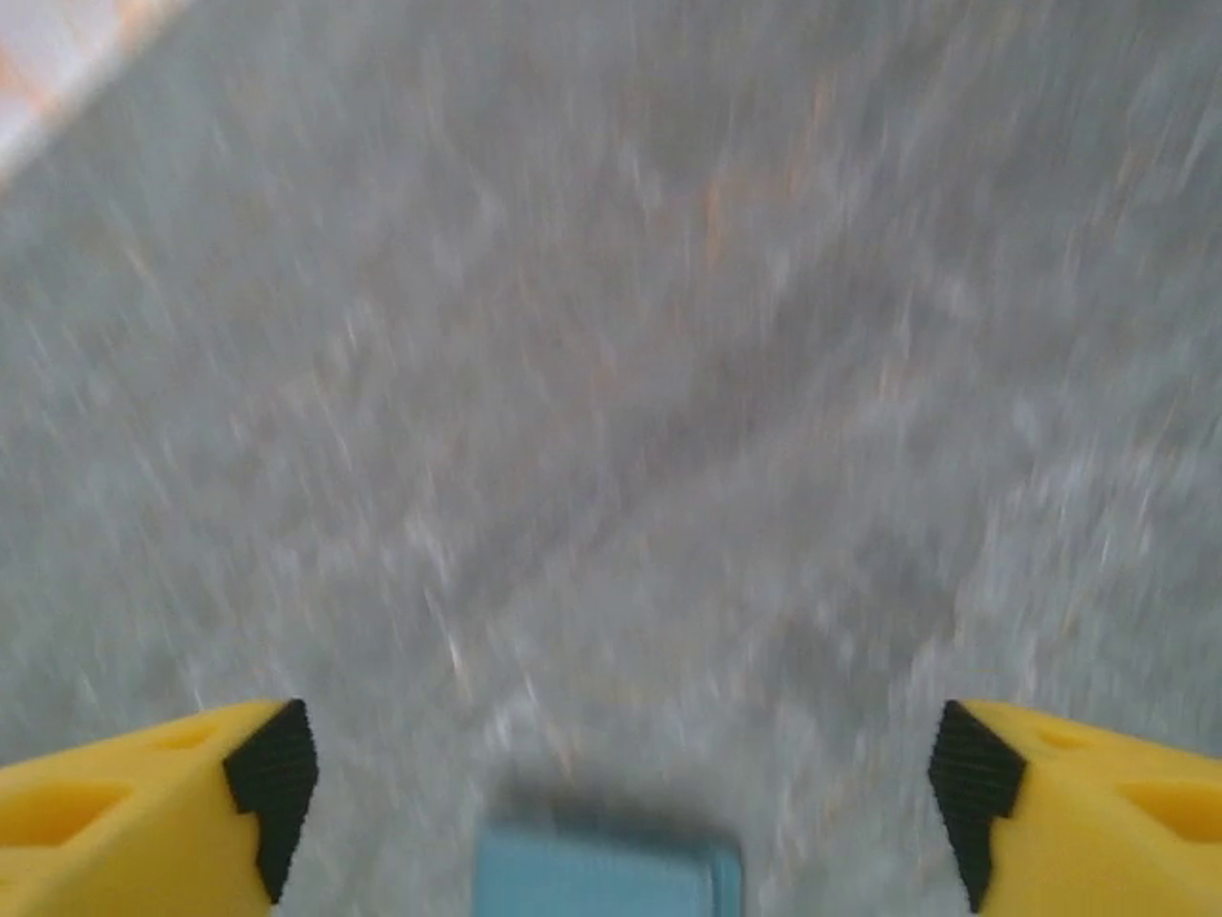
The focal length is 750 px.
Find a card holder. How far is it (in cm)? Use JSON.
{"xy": [610, 870], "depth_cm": 21.3}
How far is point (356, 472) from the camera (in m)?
0.277
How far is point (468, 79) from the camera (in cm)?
28.7
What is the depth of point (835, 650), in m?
0.212
